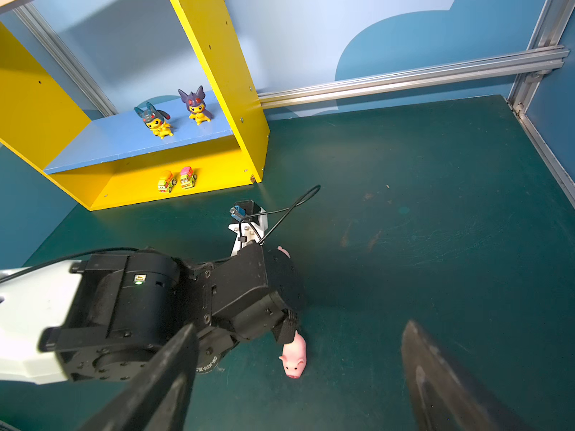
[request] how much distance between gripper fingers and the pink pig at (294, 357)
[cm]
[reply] About 26.2 centimeters.
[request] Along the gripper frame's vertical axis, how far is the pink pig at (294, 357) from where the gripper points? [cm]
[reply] 22.3 centimeters down.
